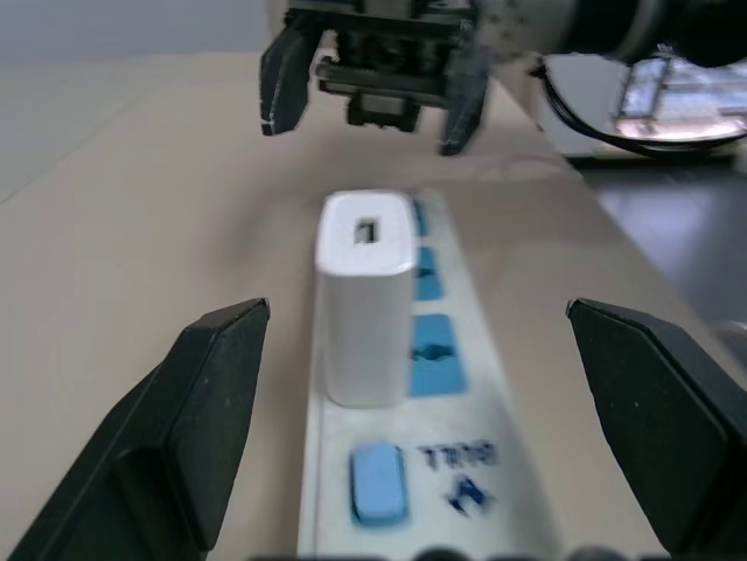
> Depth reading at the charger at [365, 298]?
11.5 cm
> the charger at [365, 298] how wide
2.4 cm
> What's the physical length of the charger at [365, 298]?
6.4 cm
